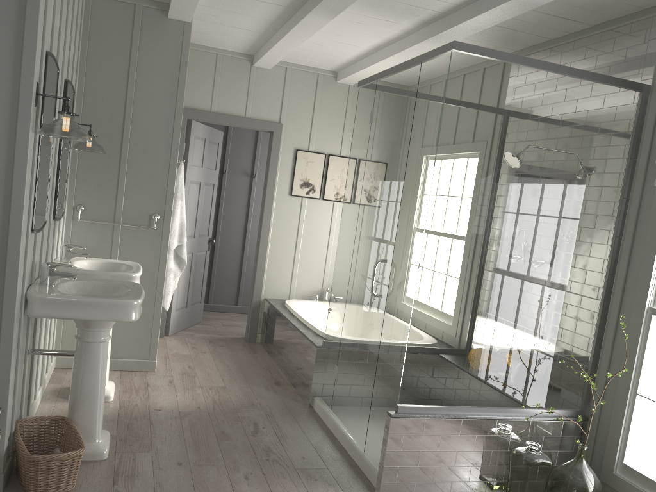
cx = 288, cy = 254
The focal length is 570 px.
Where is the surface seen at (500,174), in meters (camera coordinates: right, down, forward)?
(1.10, -0.42, 2.95)

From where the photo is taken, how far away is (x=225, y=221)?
6825mm

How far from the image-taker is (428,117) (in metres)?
2.94

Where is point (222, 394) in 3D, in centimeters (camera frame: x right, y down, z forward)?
(-49, 103, 418)

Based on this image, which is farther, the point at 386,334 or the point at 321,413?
the point at 321,413

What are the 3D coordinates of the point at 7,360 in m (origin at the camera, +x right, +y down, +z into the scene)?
(-1.25, 0.47, 2.51)

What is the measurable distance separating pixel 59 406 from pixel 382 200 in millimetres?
2404

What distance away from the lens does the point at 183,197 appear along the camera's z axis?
4476 mm

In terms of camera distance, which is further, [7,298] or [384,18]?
[384,18]

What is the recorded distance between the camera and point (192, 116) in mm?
5272

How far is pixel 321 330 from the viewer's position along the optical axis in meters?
4.46

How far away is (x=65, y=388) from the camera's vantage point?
12.8 feet

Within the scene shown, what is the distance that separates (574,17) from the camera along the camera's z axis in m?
3.40

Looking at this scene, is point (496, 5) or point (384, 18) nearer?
point (496, 5)

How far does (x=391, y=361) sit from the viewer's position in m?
3.09

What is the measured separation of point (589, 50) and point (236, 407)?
3.27 meters

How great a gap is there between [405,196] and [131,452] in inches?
81.5

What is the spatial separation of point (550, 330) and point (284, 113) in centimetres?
332

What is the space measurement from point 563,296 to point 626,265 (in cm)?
37

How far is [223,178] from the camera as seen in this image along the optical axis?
265 inches

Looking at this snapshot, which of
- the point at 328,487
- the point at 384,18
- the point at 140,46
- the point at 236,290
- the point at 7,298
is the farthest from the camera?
the point at 236,290

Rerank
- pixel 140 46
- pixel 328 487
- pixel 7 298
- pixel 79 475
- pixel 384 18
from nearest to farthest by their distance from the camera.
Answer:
pixel 7 298 → pixel 79 475 → pixel 328 487 → pixel 384 18 → pixel 140 46

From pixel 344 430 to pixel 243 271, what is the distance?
3582 millimetres
